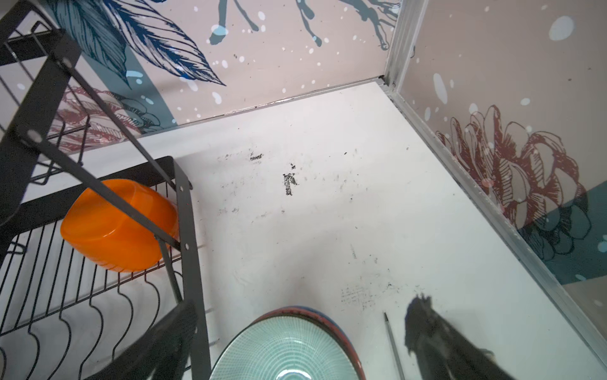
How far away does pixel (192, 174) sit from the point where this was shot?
The depth of pixel (192, 174) is 420mm.
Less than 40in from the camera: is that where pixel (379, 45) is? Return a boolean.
True
